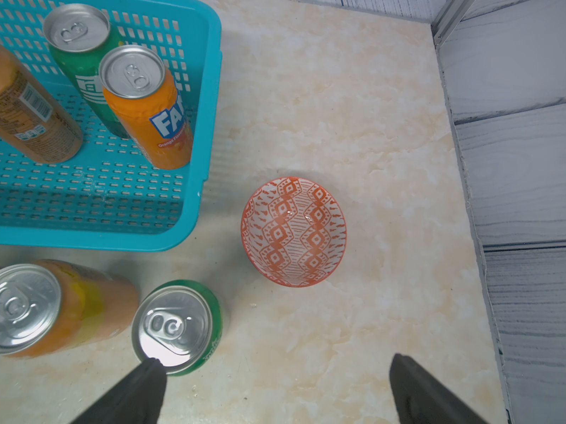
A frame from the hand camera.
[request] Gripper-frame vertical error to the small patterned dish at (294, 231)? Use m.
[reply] It's 0.053m down.
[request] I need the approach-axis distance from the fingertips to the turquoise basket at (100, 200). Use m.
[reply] Still 0.206m.
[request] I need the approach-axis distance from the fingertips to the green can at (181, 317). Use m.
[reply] Still 0.061m.
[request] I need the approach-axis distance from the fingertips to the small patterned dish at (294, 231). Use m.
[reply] Still 0.202m.
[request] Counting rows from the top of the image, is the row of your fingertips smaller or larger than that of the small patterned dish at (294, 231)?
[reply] The row number is larger for the fingertips.
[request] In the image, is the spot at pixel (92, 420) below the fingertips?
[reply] Yes.
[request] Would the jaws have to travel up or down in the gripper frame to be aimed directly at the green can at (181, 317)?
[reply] Move down.
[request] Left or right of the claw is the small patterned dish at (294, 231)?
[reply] Right for the small patterned dish at (294, 231).
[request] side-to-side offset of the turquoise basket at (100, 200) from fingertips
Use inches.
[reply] 8.6in to the left, approximately.
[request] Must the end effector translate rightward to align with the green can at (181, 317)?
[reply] No
